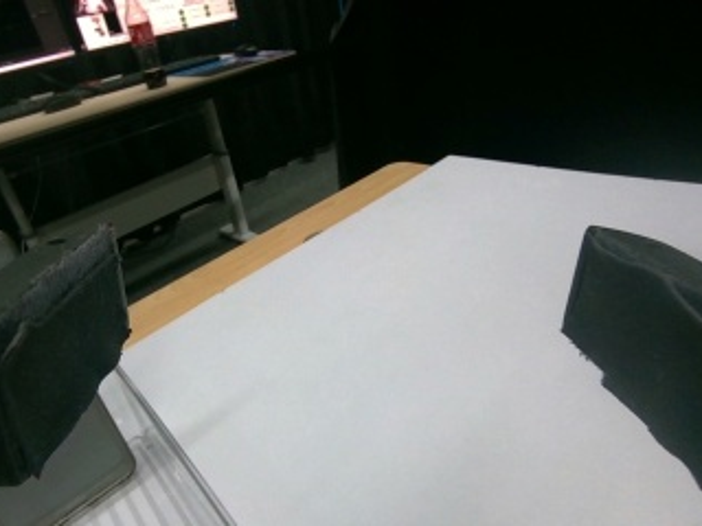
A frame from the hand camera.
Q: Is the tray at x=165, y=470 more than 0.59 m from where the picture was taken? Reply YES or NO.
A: NO
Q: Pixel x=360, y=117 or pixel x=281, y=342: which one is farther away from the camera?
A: pixel x=360, y=117
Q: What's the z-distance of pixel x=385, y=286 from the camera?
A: 0.434 m
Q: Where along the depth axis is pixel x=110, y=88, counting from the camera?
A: 1.332 m
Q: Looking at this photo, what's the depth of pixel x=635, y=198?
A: 0.511 m
